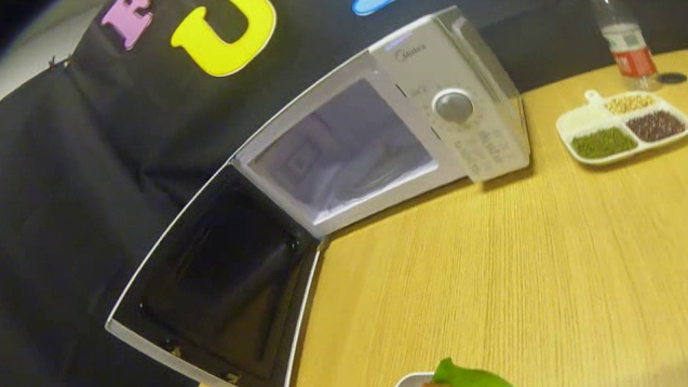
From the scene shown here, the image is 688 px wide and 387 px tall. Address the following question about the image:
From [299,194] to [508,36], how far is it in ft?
1.70

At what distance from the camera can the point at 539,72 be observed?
1.921 feet

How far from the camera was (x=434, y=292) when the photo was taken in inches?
13.03

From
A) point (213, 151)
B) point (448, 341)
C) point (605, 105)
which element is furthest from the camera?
point (213, 151)

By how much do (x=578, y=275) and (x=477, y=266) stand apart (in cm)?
10.8

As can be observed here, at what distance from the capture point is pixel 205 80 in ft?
2.80

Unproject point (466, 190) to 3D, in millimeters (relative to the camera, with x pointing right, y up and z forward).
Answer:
(161, 8, 443)

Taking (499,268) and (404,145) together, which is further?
(404,145)

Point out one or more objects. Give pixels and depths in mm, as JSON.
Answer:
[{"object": "counter", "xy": [630, 281], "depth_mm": 187}, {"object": "bottle", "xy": [623, 38], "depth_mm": 337}, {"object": "microwave oven", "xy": [435, 115], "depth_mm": 376}, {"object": "divided snack tray", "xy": [621, 128], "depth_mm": 319}]

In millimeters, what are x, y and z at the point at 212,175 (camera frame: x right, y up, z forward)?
(-421, 84, 1055)

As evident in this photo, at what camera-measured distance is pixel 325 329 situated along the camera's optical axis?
41.4 cm

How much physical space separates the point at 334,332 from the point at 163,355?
213mm

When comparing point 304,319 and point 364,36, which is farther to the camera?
point 364,36

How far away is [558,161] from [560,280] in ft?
0.66

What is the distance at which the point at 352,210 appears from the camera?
545 mm

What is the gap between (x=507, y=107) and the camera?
0.39 m

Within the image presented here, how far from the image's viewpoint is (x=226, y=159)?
1.00m

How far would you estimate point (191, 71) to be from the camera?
848 mm
